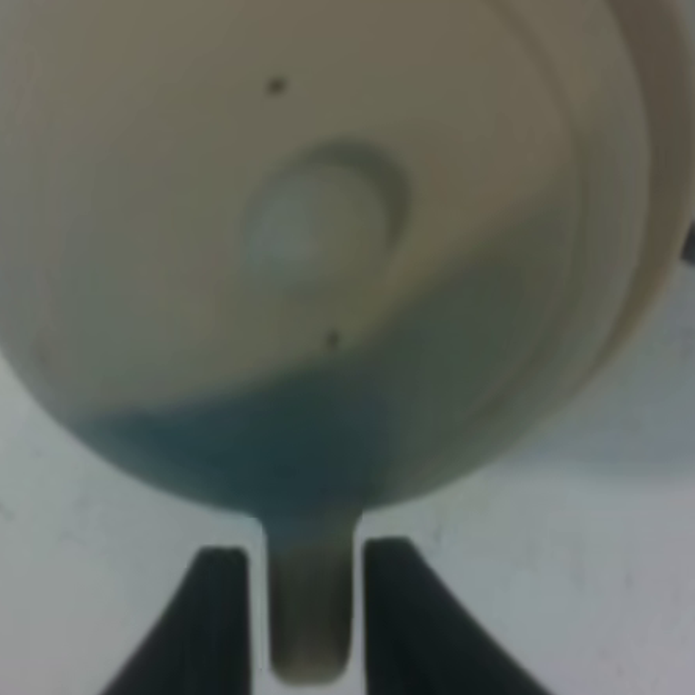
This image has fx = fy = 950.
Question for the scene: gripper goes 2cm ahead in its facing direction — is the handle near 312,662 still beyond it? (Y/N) N.
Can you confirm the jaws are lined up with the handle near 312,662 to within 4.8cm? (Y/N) Y.
